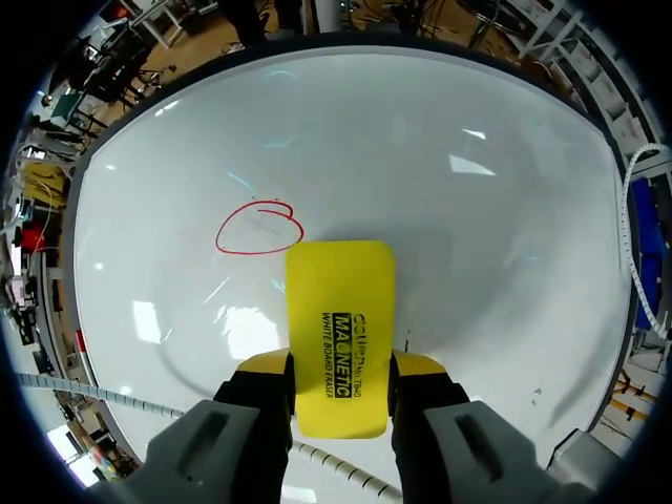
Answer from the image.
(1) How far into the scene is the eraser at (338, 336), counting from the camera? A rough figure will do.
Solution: I'd estimate 89 mm.
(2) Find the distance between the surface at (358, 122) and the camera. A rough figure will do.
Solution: That's 124 mm.
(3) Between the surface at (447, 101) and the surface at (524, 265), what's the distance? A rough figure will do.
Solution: Approximately 131 mm.
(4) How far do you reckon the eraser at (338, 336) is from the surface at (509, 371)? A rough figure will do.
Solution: My estimate is 142 mm.
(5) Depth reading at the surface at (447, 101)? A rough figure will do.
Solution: Roughly 121 mm.
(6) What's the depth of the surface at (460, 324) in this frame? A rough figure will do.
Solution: Maybe 119 mm.
